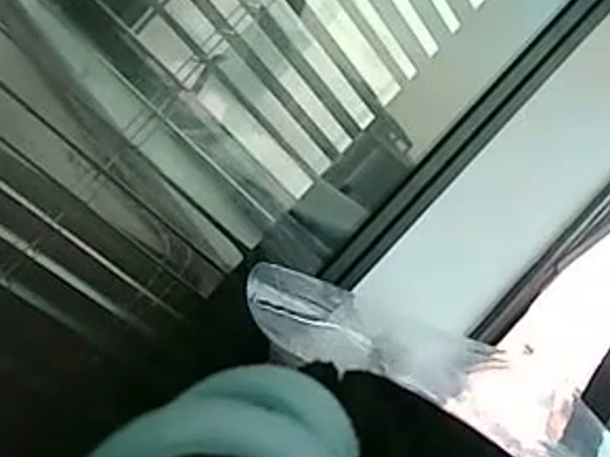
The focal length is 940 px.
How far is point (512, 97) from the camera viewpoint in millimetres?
671

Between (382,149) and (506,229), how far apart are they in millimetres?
116

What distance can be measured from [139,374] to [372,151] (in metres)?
0.220

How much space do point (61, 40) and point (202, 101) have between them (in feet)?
0.312

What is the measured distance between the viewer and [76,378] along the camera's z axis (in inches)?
24.43

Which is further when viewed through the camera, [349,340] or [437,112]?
[437,112]

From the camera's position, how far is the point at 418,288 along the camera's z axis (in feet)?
2.190

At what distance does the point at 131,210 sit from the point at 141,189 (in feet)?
0.048

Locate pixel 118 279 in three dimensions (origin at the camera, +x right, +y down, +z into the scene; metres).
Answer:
(-0.116, 0.032, 0.613)

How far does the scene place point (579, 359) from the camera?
820 millimetres

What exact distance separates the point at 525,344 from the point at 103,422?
33.8 centimetres

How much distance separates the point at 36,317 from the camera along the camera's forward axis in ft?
1.943

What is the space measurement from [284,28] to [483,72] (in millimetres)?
154

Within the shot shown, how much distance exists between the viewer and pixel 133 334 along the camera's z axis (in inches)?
24.83

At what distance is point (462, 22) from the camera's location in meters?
0.702

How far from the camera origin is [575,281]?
78.2 cm

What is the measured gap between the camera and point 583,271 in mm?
782

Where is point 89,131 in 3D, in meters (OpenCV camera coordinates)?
(-0.124, -0.056, 0.570)

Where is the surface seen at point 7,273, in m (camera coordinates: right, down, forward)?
(-0.170, 0.026, 0.572)
